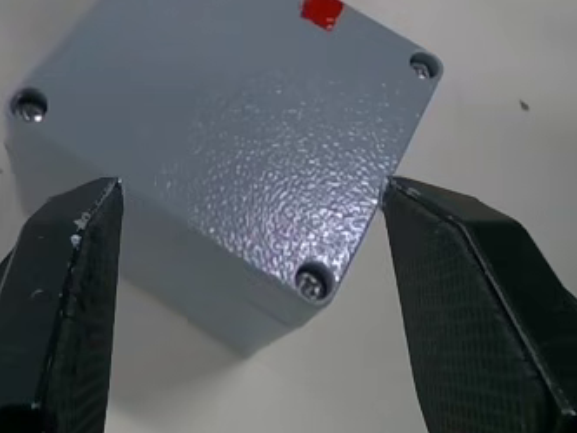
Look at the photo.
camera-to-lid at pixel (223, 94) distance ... 14.4 centimeters
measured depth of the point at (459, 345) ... 7.7 centimeters
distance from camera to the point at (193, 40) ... 14.6 centimeters
